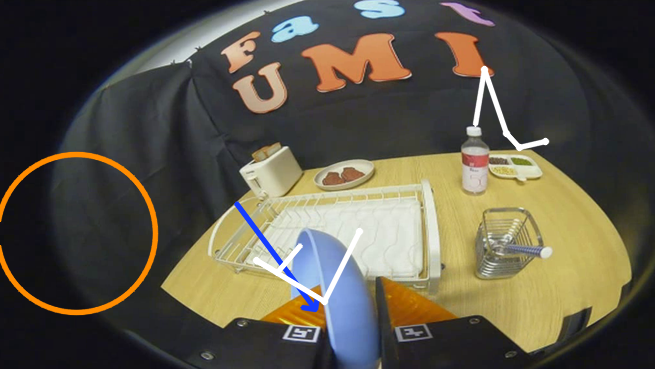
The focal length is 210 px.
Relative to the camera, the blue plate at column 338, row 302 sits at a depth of 85 millimeters.
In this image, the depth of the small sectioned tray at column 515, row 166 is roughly 403 millimeters.
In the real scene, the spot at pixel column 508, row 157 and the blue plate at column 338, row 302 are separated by 646 millimeters, point to point.
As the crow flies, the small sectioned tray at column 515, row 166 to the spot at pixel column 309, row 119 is 716 millimeters.
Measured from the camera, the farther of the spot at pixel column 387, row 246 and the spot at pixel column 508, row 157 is the spot at pixel column 508, row 157.
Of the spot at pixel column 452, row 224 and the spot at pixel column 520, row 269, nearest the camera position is the spot at pixel column 520, row 269.
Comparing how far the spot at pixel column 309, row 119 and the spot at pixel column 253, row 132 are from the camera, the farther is the spot at pixel column 253, row 132.
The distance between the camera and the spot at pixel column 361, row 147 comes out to 774 millimeters.
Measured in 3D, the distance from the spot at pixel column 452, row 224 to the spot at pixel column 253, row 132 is 893 millimeters.
